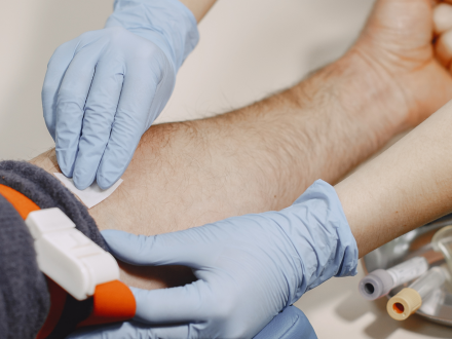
- What distance is the white tourniquet buckle near (69, 254) from the camera at in centimetres? Format: JSON
- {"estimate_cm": 29.7}
- What's the distance to the spot at pixel (368, 185) from the camera position in centimetres? Format: JSON
- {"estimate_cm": 42.3}
- Compute the depth of the spot at pixel (128, 114) in camera coordinates. [centimetres] Format: JSON
- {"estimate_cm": 43.1}
- How far off is the white tourniquet buckle near (69, 254) from the spot at pixel (368, 185) in centimetres? Format: JSON
- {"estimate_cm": 25.6}
- what is distance of the spot at pixel (70, 170) to the camera
[centimetres] Format: JSON
- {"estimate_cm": 41.0}
- Find the distance between the spot at pixel (128, 114) and the spot at pixel (303, 229). [centimetres] Format: JSON
- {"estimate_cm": 17.6}
- What's the depth of the spot at pixel (303, 229) in this frame in centimetres? Format: JSON
- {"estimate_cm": 40.4}
